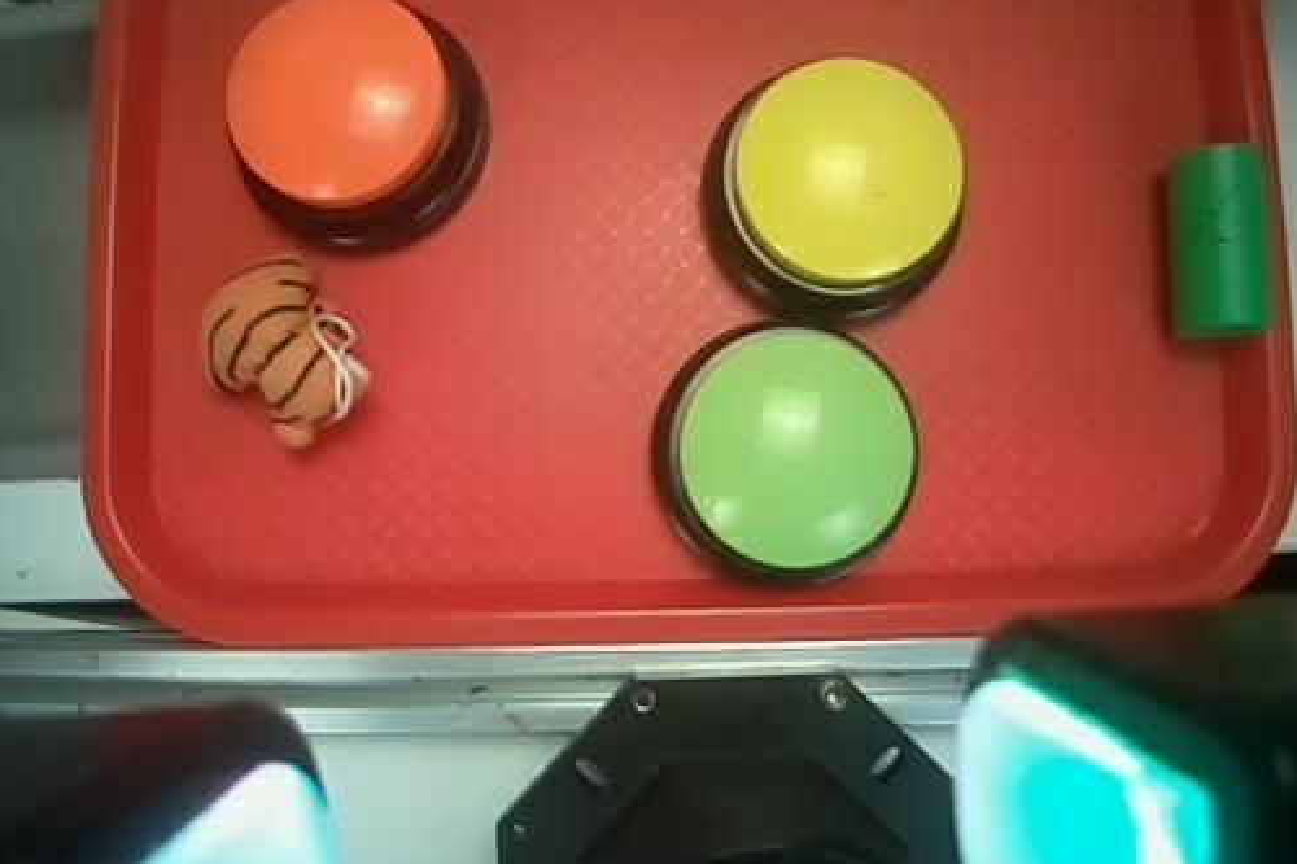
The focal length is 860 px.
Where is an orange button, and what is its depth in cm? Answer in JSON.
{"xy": [333, 81], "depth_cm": 26.2}
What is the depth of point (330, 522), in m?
0.289
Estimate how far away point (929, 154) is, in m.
0.259
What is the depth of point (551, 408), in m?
0.292
